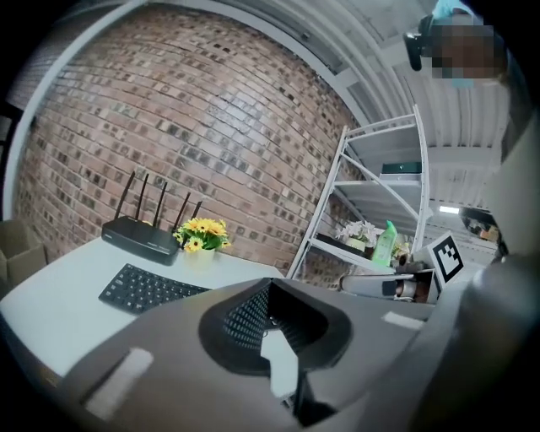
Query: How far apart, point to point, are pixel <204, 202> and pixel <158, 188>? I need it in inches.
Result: Approximately 8.9 inches.
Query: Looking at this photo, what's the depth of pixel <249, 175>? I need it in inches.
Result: Pixel <249, 175> sits about 24.9 inches away.
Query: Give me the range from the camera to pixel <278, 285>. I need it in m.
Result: It's roughly 0.097 meters from the lens.
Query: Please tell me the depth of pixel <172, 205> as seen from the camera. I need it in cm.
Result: The camera is 49.7 centimeters from pixel <172, 205>.
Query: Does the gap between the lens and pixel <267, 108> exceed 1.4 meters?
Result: no
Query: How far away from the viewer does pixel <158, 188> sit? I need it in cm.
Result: 45.7 centimeters or so.
